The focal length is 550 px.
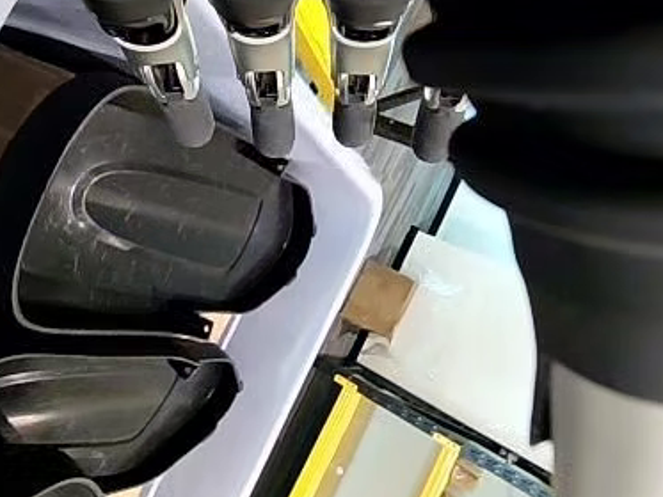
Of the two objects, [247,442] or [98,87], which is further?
[247,442]

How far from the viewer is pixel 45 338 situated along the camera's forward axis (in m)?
0.270

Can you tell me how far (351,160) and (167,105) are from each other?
288mm

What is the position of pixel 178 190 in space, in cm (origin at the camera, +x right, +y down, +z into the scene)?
(-10.1, -3.8, 36.1)

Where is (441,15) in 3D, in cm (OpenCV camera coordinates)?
(1.2, -2.6, 6.4)

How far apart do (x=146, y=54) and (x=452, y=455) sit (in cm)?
130.9

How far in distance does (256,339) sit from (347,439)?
993 millimetres

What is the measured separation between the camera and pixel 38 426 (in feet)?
1.057

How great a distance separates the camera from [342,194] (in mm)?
459

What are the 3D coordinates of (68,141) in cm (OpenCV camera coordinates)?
(-11.9, -4.8, 24.6)

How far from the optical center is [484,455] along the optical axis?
51.29 inches

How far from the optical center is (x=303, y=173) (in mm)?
447

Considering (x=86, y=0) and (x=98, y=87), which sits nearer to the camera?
(x=86, y=0)

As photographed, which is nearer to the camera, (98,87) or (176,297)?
(98,87)

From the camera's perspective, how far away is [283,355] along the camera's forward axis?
48.2cm

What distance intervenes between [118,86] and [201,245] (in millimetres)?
162

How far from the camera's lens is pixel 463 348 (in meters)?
1.497

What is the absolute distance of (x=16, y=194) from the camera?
24.9 cm

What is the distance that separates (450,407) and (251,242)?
1151 millimetres

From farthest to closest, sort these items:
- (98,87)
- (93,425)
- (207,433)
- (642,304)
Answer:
(207,433)
(93,425)
(98,87)
(642,304)

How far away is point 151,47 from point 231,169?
27.4 cm

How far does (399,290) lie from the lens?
58.37 inches

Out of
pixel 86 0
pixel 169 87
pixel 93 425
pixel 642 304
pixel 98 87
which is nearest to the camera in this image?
pixel 642 304
